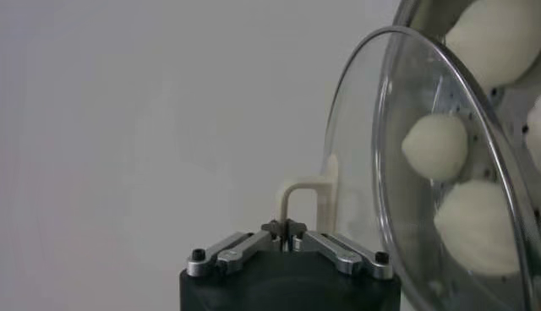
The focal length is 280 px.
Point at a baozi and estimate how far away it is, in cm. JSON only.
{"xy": [436, 144], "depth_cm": 28.4}
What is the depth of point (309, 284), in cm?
13.7
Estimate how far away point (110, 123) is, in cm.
53.8
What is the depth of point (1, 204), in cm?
56.8
